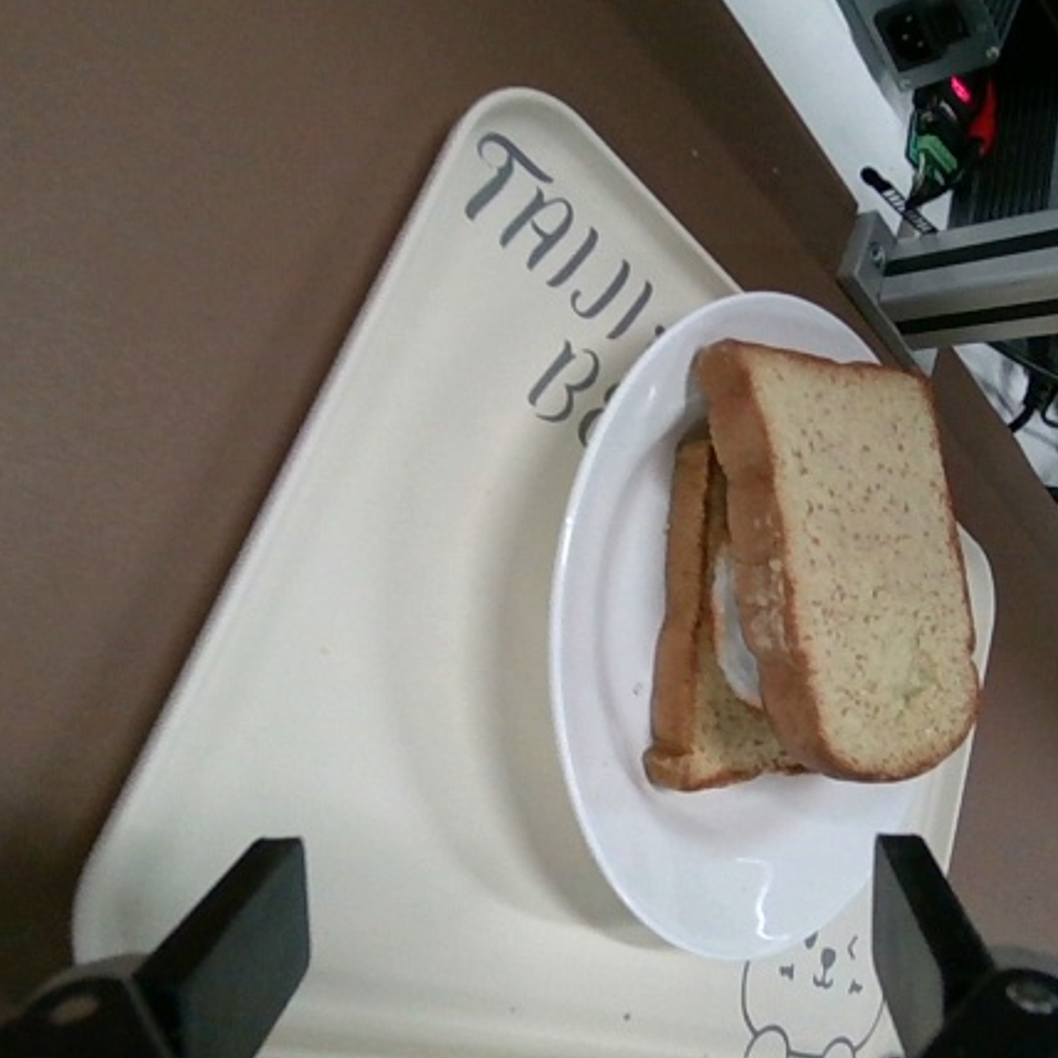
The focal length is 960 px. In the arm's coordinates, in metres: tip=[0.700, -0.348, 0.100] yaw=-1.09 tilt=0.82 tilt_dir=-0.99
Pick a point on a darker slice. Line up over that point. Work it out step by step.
Darker slice: pixel (688, 631)
Going straight down, the gripper lands at: (304, 746)
Offset right in the picture ~ 0.131 m
Offset up in the picture ~ 0.013 m
Picture right, in the arm's axes = (cos(yaw), sin(yaw)) = (cos(-1.09), sin(-1.09)) = (0.462, -0.887)
Picture up, in the arm's axes = (-sin(yaw), cos(yaw)) = (0.887, 0.462)
Move = offset right * picture right + offset up * picture up = 0.131 * (0.462, -0.887) + 0.013 * (0.887, 0.462) = (0.072, -0.110) m
New position = tip + move = (0.700, -0.348) + (0.072, -0.110) = (0.772, -0.458) m
Length of the move = sqrt(0.072**2 + (-0.110)**2) = 0.131 m
Lined up to begin with (within 0.02 m)? 0.131 >= 0.02, so no
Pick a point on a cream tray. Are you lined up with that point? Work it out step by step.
Cream tray: pixel (347, 708)
Going straight down, the gripper lands at: (304, 746)
Offset right in the picture ~ 0.012 m
Offset up in the picture ~ 0.007 m
Picture right, in the arm's axes = (cos(yaw), sin(yaw)) = (cos(-1.09), sin(-1.09)) = (0.462, -0.887)
Picture up, in the arm's axes = (-sin(yaw), cos(yaw)) = (0.887, 0.462)
Move = offset right * picture right + offset up * picture up = 0.012 * (0.462, -0.887) + 0.007 * (0.887, 0.462) = (0.012, -0.007) m
New position = tip + move = (0.700, -0.348) + (0.012, -0.007) = (0.712, -0.355) m
Length of the move = sqrt(0.012**2 + (-0.007)**2) = 0.014 m
Lined up (within 0.02 m)? 0.014 < 0.02, so yes
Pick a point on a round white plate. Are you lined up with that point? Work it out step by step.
Round white plate: pixel (673, 841)
Going straight down, the gripper lands at: (304, 746)
Offset right in the picture ~ 0.136 m
Offset up in the picture ~ -0.063 m
Picture right, in the arm's axes = (cos(yaw), sin(yaw)) = (cos(-1.09), sin(-1.09)) = (0.462, -0.887)
Picture up, in the arm's axes = (-sin(yaw), cos(yaw)) = (0.887, 0.462)
Move = offset right * picture right + offset up * picture up = 0.136 * (0.462, -0.887) + (-0.063) * (0.887, 0.462) = (0.007, -0.150) m
New position = tip + move = (0.700, -0.348) + (0.007, -0.150) = (0.707, -0.498) m
Length of the move = sqrt(0.007**2 + (-0.150)**2) = 0.150 m
Lined up (within 0.02 m)? 0.150 >= 0.02, so no
